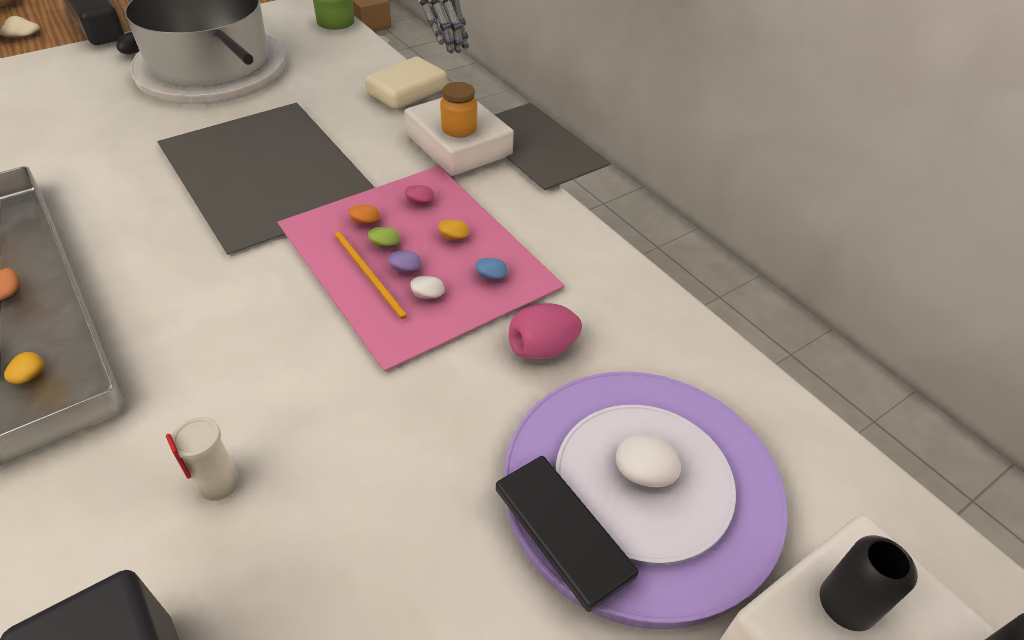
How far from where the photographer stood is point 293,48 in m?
1.863

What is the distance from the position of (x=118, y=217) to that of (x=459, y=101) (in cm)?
69.6

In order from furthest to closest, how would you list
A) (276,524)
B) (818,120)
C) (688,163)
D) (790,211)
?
(688,163), (790,211), (818,120), (276,524)

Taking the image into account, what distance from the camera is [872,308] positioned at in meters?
2.097

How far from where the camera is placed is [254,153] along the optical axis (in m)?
1.507

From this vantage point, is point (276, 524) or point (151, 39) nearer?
point (276, 524)

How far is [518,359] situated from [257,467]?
0.423m

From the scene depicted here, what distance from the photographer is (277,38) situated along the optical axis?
6.233 feet

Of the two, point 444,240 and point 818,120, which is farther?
point 818,120

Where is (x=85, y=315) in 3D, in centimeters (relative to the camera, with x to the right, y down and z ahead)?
(-66.7, -0.7, 110.3)

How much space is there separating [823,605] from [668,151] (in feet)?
6.712

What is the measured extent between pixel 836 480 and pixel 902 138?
1.199 metres

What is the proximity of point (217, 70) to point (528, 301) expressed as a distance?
0.995 m

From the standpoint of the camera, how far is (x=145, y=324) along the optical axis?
116.7 centimetres

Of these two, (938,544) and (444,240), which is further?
(444,240)

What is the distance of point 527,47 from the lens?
118.91 inches

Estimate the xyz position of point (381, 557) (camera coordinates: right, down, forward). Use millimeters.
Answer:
(-167, 304, 904)

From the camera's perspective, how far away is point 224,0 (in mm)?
1796

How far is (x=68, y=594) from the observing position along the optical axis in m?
0.858

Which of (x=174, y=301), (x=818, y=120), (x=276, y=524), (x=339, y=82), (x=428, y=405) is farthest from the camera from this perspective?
(x=818, y=120)

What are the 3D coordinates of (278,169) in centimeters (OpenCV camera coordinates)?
(-48.6, -31.3, 147.0)

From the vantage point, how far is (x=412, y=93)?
1.660 m

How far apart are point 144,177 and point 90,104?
357 millimetres
